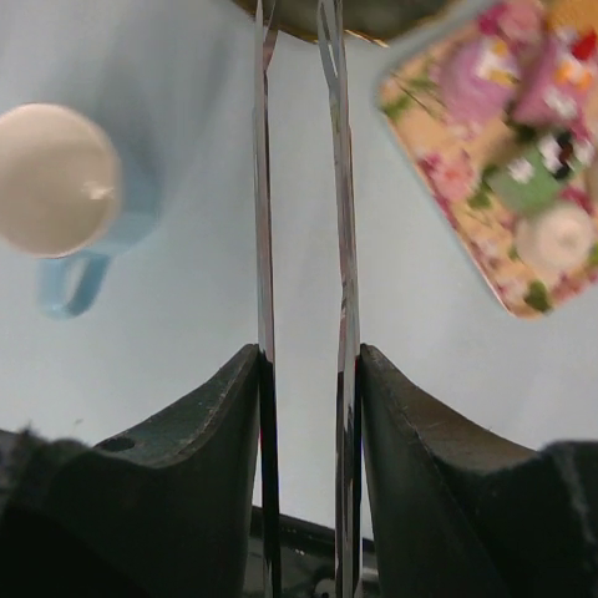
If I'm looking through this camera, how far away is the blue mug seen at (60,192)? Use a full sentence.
Measured from the camera, the blue mug seen at (60,192) is 12.5in away.

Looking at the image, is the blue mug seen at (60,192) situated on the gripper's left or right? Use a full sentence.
The blue mug seen at (60,192) is positioned to the gripper's left.

